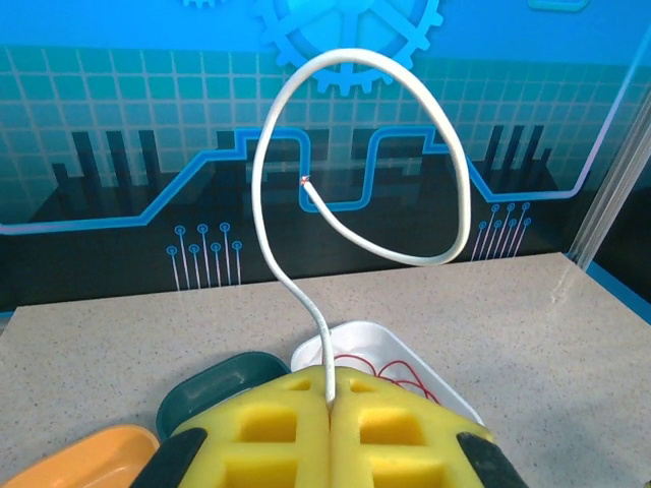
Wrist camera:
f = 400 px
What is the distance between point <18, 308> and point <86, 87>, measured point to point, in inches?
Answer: 15.6 inches.
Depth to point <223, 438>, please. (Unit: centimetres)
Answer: 6.1 centimetres.
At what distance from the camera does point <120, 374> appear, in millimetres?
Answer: 565 millimetres.
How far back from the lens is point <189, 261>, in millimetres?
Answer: 698 millimetres.
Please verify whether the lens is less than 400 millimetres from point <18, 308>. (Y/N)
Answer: N.
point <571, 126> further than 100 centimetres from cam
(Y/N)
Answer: N.
